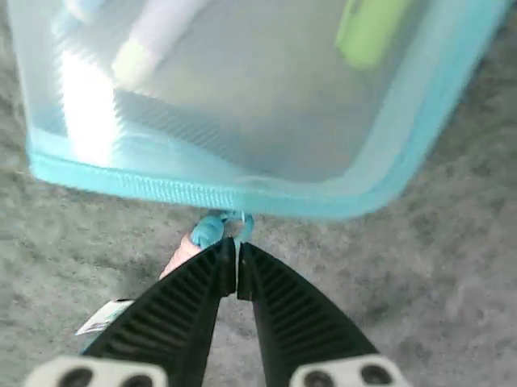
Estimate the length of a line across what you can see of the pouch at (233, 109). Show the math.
True size ≈ 15.6 cm
Edges: (25, 109), (451, 109)
Size in the image = 451 − 25 = 426 px
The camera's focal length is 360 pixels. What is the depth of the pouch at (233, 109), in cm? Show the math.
Depth = focal length × true size ÷ size in the image = 360 × 15.6 ÷ 426 = 13.2 cm
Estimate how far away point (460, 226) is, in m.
0.15
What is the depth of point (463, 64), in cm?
12.2
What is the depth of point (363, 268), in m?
0.17
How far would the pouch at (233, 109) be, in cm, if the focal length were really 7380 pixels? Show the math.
Depth = focal length × true size ÷ size in the image = 7380 × 15.6 ÷ 426 = 270.3 cm
